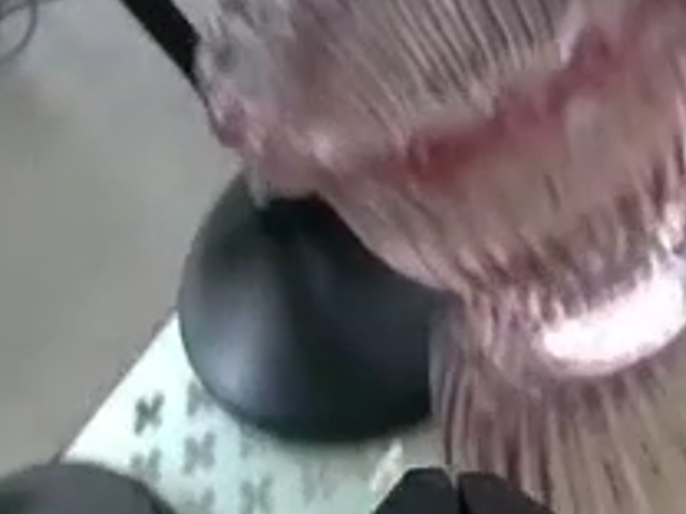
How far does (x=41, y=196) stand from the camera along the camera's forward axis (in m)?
2.002

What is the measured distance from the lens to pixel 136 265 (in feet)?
5.752

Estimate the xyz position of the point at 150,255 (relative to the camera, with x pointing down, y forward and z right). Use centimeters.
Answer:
(0.0, 175.5, -31.5)

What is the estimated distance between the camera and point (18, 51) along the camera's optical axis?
2.364 m

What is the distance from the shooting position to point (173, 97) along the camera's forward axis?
1.976m

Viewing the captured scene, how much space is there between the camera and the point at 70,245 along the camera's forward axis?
73.89 inches

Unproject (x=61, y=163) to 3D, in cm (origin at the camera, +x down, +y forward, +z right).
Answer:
(-17.4, 203.0, -53.0)

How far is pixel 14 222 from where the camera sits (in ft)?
6.544

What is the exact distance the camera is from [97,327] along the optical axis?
1.717 metres

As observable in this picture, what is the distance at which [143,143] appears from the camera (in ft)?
6.370

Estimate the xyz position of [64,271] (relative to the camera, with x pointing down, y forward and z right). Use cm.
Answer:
(2.8, 183.9, -47.7)

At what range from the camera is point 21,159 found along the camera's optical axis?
2106 mm
